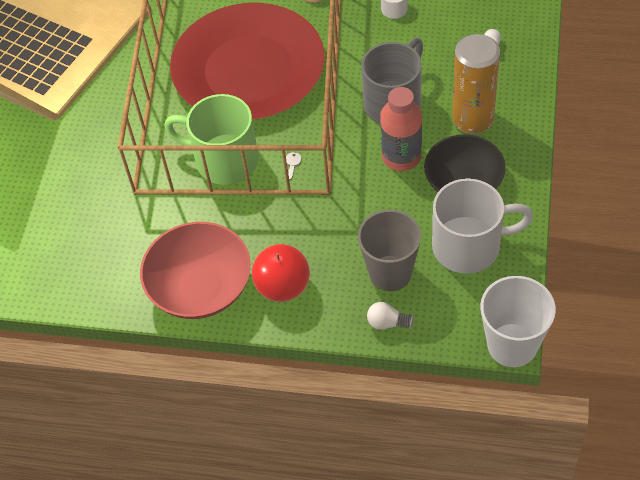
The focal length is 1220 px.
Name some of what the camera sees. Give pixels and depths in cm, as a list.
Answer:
- mug (218, 128): 154.7 cm

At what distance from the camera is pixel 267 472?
1.05 metres

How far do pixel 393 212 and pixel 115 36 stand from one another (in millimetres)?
514

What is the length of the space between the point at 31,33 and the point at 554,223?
1.30m

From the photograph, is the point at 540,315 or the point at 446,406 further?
the point at 540,315

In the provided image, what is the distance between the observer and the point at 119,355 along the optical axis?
0.93m

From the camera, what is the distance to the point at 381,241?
1422 millimetres

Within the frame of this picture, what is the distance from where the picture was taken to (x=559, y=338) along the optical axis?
2428 mm

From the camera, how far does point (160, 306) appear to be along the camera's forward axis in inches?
54.35

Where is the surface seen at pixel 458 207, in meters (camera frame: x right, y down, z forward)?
(0.165, -0.039, 1.449)

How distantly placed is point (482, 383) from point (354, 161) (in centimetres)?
97.7

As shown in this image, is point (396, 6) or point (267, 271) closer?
point (267, 271)

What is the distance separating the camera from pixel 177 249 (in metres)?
1.45

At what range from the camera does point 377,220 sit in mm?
1393

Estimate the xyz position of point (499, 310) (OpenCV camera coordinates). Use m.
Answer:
(0.201, 0.079, 1.359)

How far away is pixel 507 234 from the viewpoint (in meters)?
1.43

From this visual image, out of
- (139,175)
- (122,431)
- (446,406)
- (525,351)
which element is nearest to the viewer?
(446,406)

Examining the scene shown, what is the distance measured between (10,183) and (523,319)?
66.6 centimetres
